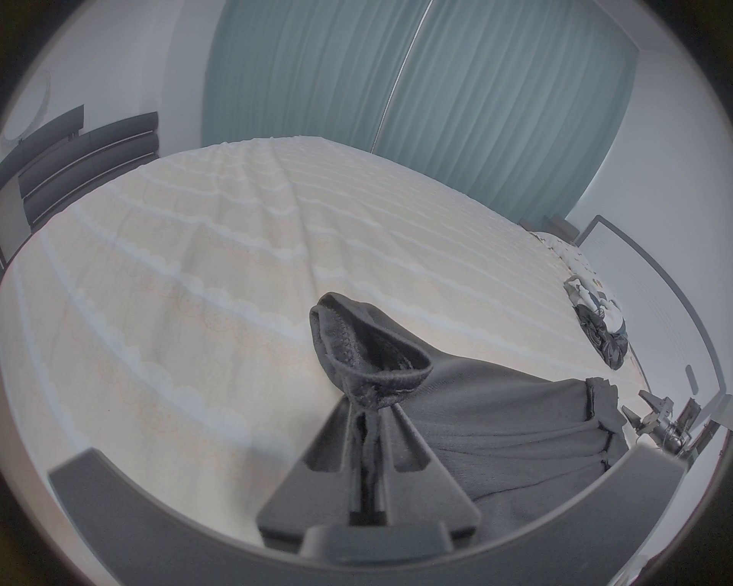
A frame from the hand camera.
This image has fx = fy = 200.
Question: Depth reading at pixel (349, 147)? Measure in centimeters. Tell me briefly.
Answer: Looks like 92.5 cm.

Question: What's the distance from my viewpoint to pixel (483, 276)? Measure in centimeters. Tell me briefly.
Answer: I'd estimate 31.4 cm.

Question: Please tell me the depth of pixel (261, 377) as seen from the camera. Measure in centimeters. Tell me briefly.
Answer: 10.9 cm from the camera.

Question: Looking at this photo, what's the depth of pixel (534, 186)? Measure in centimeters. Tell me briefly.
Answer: Estimated at 112.7 cm.

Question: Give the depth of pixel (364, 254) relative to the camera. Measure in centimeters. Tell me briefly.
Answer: 23.8 cm.

